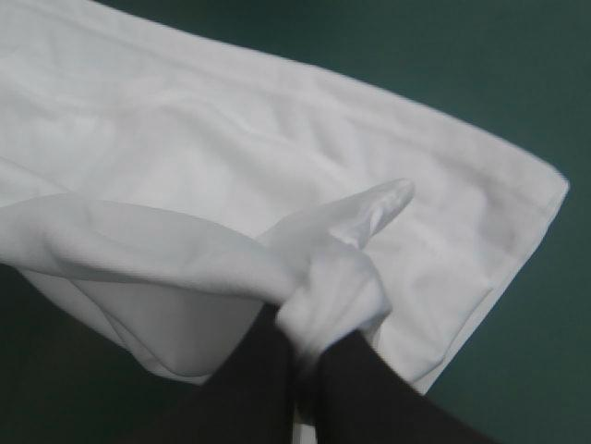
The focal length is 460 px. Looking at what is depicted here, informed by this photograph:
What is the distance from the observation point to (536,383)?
244 millimetres

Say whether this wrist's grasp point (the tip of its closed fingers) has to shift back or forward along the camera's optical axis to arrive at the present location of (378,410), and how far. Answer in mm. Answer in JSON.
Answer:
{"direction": "back", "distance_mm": 55}

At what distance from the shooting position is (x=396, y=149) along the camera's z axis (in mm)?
283

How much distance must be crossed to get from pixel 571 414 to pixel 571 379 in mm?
17

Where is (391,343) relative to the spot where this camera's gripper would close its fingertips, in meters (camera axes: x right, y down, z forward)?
(0.052, 0.046, 0.129)

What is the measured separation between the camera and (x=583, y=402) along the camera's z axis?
23.8 cm

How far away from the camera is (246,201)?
0.912 feet

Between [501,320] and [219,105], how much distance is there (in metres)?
0.21

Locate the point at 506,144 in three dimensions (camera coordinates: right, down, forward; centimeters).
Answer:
(12.6, -3.3, 27.3)

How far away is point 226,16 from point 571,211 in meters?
0.26

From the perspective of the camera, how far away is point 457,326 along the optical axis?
0.827 feet

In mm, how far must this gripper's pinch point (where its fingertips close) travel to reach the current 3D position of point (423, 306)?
152

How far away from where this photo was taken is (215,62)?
31.4cm

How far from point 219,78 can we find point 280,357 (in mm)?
257

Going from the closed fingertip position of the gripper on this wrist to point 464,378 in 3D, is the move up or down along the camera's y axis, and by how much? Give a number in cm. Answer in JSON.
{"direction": "down", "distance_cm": 6.4}

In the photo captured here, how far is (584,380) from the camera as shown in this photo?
24.0 cm

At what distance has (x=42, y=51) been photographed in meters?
0.33

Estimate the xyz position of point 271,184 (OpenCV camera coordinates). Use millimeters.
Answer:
(-14, -10, 276)

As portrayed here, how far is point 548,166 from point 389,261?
0.355ft

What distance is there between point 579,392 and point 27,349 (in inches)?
12.72

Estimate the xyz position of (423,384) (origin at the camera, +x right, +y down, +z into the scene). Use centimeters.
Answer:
(7.0, 10.0, 24.9)

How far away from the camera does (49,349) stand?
0.29 meters
